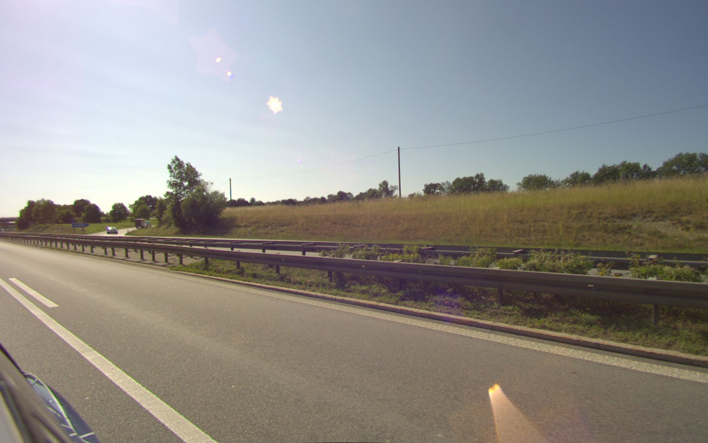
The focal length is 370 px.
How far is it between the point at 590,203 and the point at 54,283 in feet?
88.9

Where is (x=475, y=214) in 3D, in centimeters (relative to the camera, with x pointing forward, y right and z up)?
(2766, 955, 42)

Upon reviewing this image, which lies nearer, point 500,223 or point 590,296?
point 590,296

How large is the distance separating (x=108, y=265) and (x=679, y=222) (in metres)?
27.9

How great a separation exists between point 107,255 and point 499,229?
24.0 m

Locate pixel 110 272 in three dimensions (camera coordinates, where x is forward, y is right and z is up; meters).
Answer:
(12.83, -8.30, -1.77)

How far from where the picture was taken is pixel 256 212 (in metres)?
54.5

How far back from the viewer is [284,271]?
1041cm

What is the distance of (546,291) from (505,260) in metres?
1.07

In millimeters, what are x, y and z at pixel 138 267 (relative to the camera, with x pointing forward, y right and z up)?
(14782, -8456, -1822)

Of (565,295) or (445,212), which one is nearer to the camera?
(565,295)

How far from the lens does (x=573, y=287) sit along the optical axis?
507 centimetres

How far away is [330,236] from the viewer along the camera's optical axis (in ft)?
113

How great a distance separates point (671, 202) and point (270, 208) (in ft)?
154

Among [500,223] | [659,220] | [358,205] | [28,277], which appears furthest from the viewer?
[358,205]

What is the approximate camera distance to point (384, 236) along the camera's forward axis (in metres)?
30.3

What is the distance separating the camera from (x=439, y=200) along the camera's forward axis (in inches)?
1332

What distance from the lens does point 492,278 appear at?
5.82 meters

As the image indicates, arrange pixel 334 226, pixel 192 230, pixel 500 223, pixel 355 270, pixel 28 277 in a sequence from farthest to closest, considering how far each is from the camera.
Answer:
pixel 192 230 → pixel 334 226 → pixel 500 223 → pixel 28 277 → pixel 355 270

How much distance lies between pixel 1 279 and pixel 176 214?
51526 mm

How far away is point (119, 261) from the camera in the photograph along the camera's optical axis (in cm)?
1746

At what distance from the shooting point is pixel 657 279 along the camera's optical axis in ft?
16.5

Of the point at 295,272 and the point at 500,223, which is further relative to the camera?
the point at 500,223
